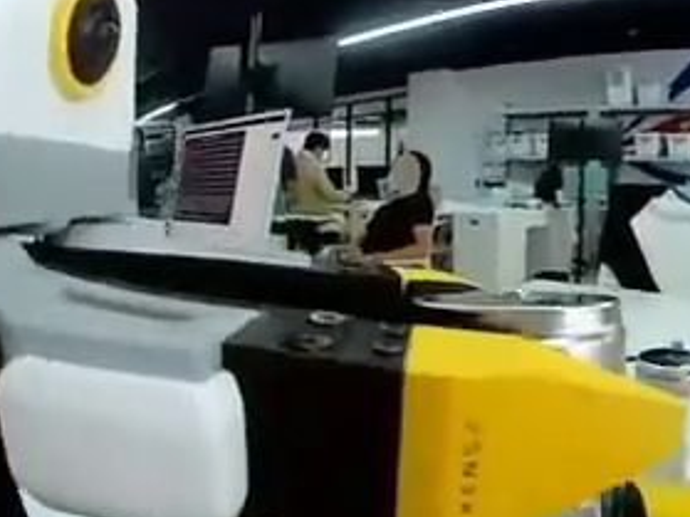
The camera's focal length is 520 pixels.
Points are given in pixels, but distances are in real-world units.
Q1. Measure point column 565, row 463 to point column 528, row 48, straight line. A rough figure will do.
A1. ~232 inches

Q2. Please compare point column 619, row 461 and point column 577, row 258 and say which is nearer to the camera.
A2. Point column 619, row 461 sits closer.

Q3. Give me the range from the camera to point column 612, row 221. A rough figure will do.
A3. I'd say 47 inches.

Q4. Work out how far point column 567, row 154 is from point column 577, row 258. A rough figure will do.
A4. approx 36 inches

